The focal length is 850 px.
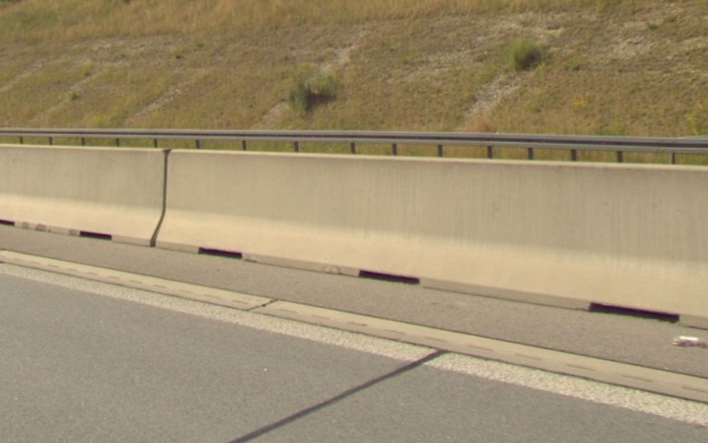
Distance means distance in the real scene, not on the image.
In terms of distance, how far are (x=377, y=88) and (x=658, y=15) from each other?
1001 cm

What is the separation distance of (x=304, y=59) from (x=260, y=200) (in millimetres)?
29597

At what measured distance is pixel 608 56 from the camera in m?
28.0

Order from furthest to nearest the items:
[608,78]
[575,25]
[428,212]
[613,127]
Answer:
[575,25] → [608,78] → [613,127] → [428,212]

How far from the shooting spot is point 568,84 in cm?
2729

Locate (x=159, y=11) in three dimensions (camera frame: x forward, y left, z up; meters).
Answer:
(51.24, 12.16, 12.66)

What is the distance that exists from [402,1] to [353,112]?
9.65m

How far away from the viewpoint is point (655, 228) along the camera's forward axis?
6.06 meters

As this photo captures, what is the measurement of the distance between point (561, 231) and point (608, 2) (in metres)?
27.1

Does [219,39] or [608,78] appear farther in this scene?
[219,39]

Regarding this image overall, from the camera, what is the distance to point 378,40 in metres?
36.0

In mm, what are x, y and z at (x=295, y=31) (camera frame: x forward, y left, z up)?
(40364, 2825, 8908)

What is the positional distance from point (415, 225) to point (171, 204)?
9.92ft

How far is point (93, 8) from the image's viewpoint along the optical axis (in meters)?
58.5

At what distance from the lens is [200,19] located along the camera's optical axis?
47352 mm

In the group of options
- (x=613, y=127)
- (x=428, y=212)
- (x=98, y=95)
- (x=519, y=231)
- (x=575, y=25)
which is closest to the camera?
(x=519, y=231)

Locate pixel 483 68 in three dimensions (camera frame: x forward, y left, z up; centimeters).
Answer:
(3018, -456, 529)

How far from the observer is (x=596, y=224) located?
627 cm

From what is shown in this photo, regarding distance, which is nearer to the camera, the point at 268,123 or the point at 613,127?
the point at 613,127

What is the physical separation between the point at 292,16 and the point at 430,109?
1557 centimetres

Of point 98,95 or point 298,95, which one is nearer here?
point 298,95

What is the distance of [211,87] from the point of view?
3797cm

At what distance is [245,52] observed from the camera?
40374mm
